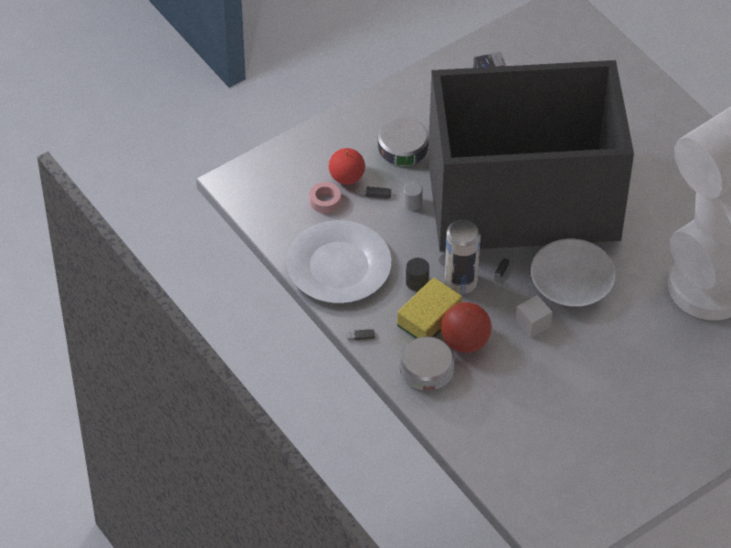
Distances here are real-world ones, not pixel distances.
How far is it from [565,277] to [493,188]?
0.202 metres

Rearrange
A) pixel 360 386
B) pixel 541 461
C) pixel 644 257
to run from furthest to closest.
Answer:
pixel 360 386, pixel 644 257, pixel 541 461

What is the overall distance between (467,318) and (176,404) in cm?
47.2

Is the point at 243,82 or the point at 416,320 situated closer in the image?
the point at 416,320

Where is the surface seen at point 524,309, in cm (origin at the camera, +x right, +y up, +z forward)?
(25.2, -5.6, 376.0)

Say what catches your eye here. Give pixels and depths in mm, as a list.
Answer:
- plug (361, 334): 3769 mm
- can (462, 256): 3744 mm

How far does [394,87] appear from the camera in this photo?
4.101m

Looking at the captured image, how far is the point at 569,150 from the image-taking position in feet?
13.108

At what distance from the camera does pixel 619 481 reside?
3.612 m

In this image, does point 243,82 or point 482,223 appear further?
point 243,82

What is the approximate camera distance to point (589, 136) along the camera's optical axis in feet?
13.029

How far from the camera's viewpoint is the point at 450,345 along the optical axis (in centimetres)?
373.3

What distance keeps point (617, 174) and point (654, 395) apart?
0.355 meters

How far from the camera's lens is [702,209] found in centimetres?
366.0

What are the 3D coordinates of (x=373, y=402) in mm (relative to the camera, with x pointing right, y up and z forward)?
(15, -256, 4731)

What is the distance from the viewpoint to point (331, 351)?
15.771 ft

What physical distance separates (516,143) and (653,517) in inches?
28.72

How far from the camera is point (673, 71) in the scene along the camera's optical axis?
5.279m
